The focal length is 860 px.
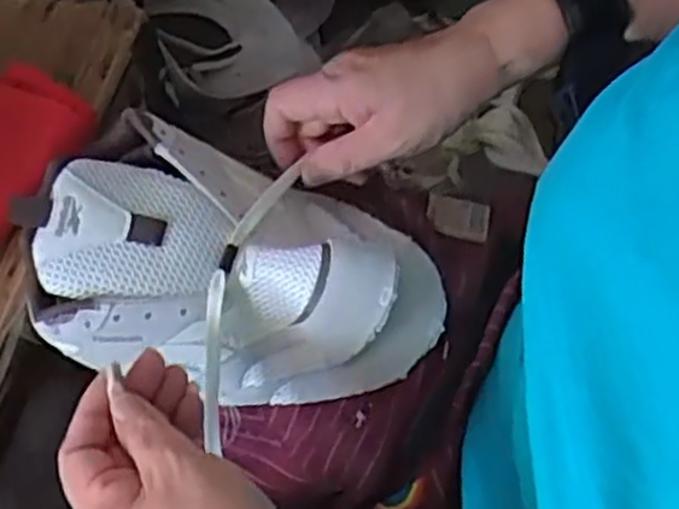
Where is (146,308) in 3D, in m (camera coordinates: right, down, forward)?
(-0.102, 0.028, 0.455)

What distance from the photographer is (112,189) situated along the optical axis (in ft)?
1.522

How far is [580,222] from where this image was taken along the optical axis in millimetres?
342

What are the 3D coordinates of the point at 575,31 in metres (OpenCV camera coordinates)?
(0.130, -0.122, 0.479)

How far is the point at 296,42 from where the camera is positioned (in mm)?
885

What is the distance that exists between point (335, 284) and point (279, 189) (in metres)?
0.075

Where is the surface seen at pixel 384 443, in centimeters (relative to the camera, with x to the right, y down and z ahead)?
(2.6, 10.8, 49.6)

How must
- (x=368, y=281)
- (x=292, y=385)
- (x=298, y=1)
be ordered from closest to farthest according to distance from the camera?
(x=368, y=281)
(x=292, y=385)
(x=298, y=1)

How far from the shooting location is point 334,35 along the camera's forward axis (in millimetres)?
1064

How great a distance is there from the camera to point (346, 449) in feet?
1.628

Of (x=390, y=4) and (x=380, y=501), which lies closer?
(x=380, y=501)

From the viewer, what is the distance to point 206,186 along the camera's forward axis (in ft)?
1.558

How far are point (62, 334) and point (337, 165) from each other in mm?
179

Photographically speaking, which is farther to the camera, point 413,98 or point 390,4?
point 390,4

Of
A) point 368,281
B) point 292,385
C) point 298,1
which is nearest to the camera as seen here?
point 368,281

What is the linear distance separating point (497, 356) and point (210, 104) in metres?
0.405

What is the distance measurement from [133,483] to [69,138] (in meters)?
0.277

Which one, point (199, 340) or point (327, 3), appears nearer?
point (199, 340)

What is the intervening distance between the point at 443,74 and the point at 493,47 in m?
0.032

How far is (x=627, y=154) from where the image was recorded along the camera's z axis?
33.0 cm

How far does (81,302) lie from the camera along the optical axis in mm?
446

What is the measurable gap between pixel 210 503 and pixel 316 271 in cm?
14.1

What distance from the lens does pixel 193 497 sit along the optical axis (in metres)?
0.354
